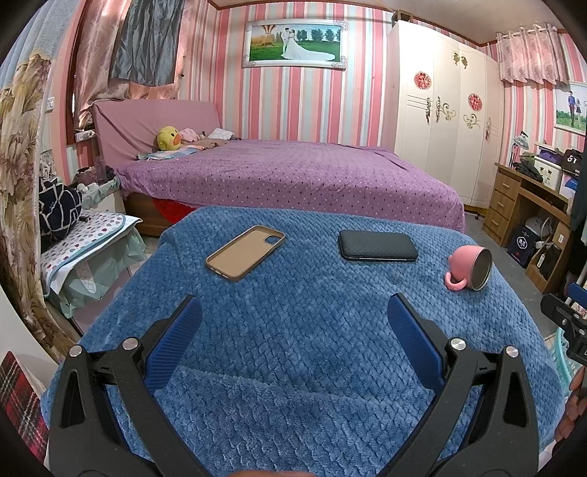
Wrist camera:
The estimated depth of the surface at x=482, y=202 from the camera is 2.12 m.
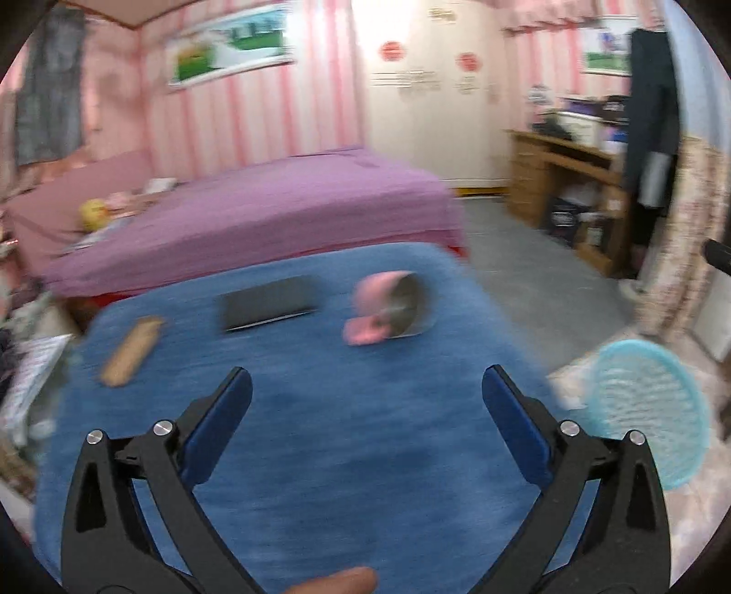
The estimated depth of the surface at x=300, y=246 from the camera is 1.02 m.
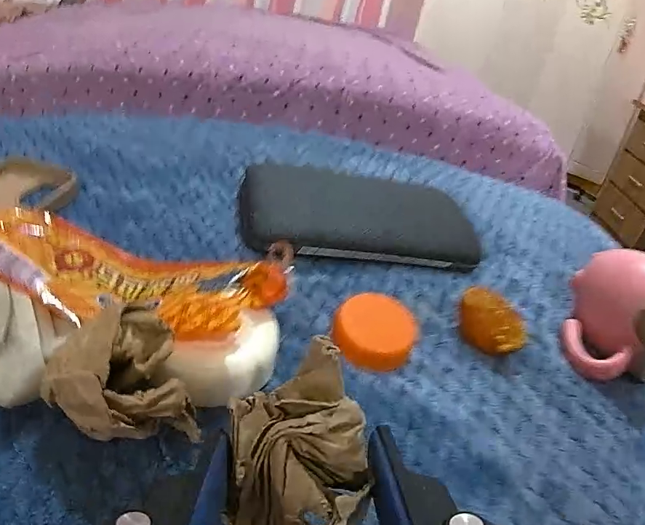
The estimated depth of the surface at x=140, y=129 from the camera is 0.32 m.
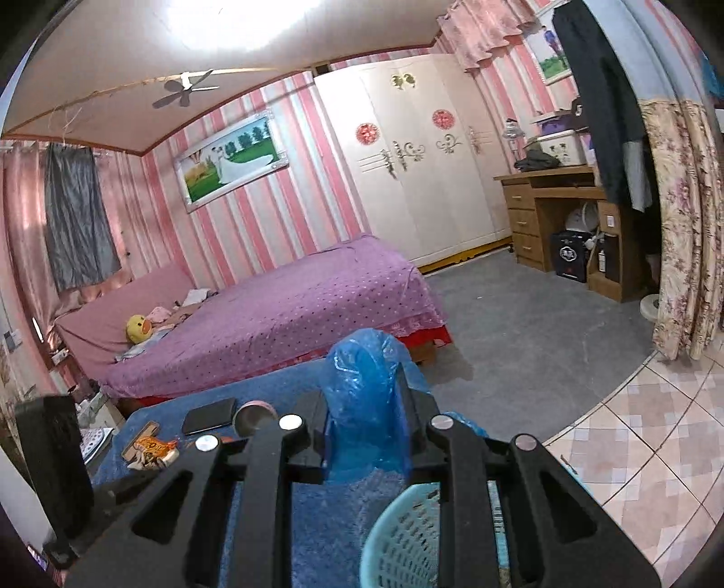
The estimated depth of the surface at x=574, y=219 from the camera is 1.43 m.
